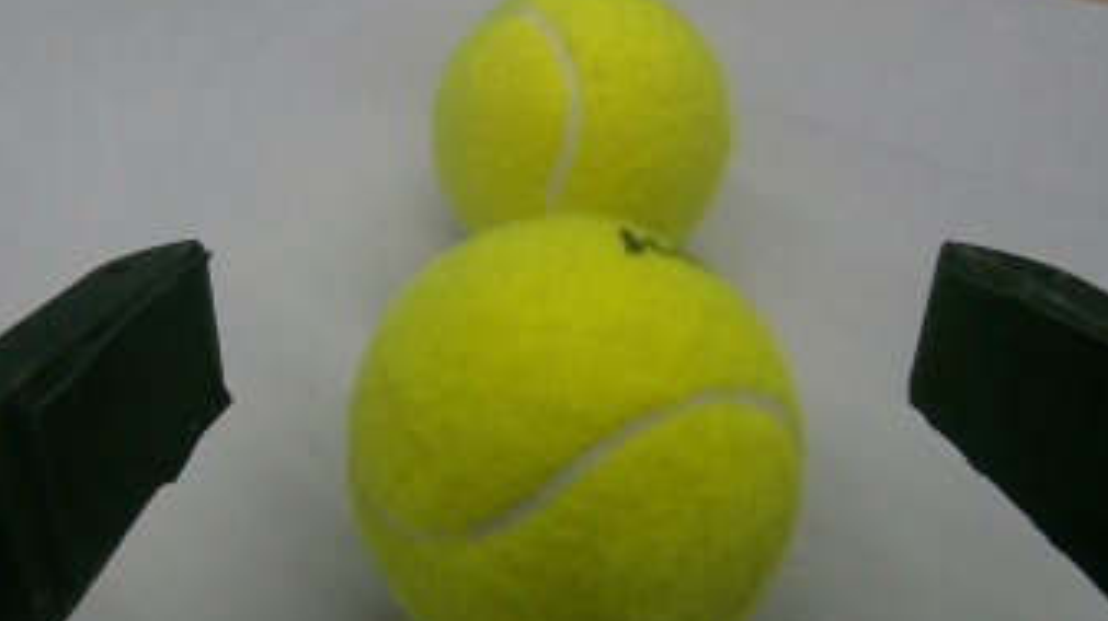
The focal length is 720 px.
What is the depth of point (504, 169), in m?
0.14
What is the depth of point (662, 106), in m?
0.13
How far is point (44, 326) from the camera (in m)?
0.07
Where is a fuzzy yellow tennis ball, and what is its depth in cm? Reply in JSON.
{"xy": [577, 425], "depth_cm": 7.8}
